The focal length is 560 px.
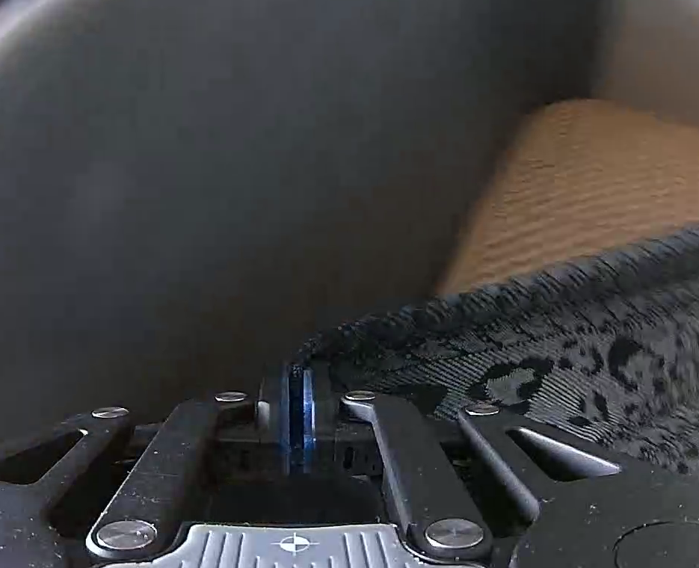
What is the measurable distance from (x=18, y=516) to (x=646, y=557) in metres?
0.08

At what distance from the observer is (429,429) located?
0.09 metres

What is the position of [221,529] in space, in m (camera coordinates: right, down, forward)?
(-0.015, 0.031, 0.063)

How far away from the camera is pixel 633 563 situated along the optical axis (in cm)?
5.4

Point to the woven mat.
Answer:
(590,180)

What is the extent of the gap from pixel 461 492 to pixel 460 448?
0.02 metres

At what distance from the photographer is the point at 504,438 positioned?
0.288 ft

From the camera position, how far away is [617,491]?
68mm

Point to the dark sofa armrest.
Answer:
[192, 149]

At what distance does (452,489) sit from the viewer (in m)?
0.07

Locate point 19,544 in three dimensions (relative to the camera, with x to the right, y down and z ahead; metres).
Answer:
(-0.038, 0.032, 0.053)

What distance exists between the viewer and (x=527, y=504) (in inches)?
2.78

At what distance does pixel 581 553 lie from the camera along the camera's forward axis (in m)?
0.06

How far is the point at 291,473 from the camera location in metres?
0.10

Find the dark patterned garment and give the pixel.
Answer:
[641,359]
